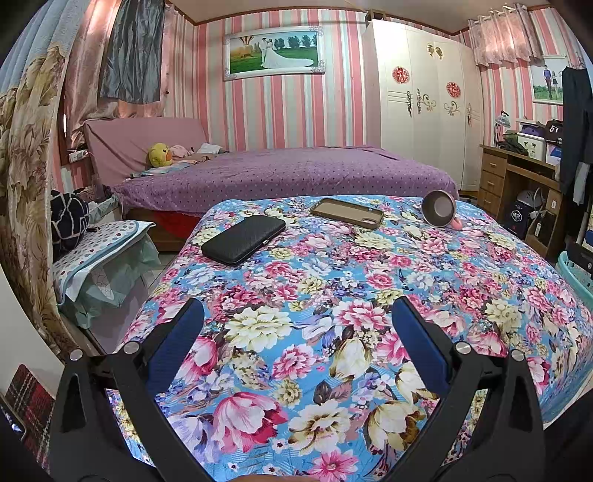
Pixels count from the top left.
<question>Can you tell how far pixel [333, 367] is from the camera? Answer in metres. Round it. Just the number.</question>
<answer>0.18</answer>
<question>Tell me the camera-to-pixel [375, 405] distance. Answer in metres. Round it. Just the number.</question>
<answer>0.14</answer>
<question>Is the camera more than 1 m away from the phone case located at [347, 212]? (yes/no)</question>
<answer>no</answer>
